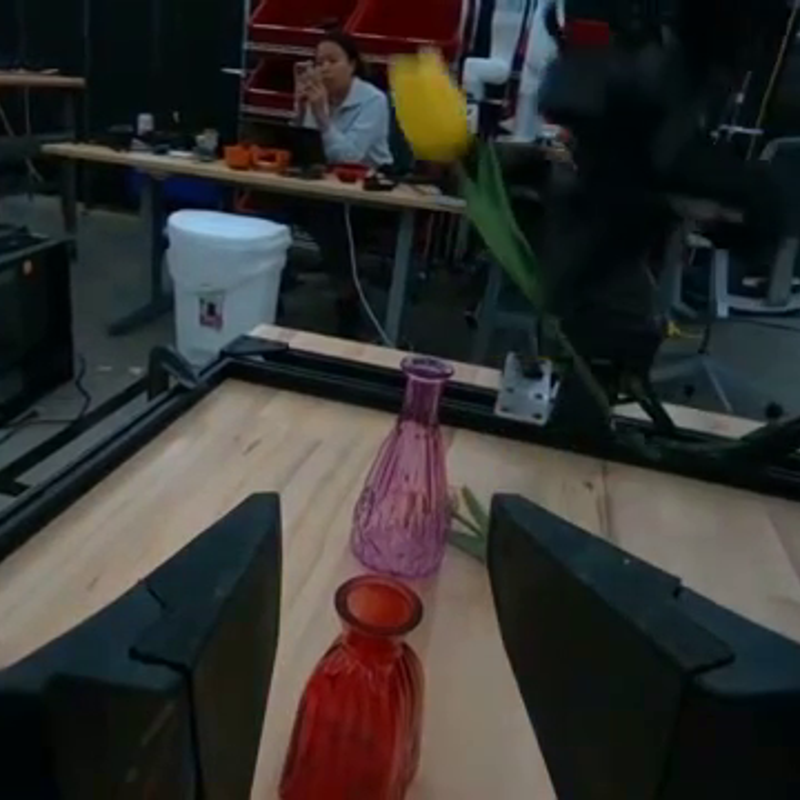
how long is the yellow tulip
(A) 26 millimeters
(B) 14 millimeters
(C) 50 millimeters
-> (C) 50 millimeters
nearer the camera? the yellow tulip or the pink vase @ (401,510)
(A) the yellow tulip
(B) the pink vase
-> (A) the yellow tulip
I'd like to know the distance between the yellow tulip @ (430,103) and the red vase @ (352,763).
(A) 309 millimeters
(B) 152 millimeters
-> (A) 309 millimeters
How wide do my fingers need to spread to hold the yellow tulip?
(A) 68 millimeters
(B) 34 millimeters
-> (B) 34 millimeters
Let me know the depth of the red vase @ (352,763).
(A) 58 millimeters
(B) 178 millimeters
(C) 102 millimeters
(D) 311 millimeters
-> (D) 311 millimeters
